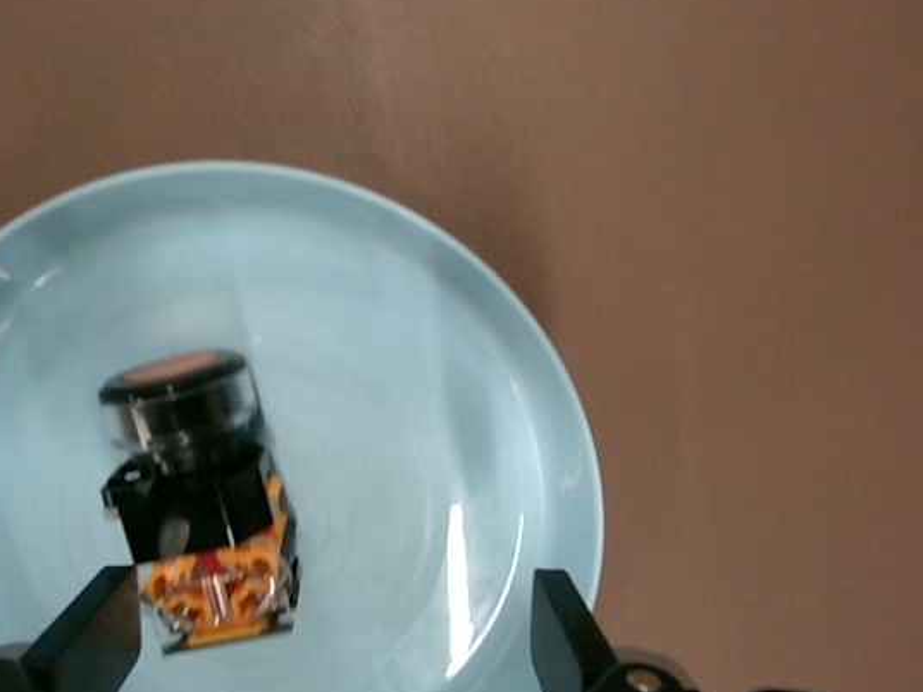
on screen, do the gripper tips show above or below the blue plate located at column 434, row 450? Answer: below
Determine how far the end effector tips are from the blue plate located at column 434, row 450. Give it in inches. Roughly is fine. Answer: 2 inches
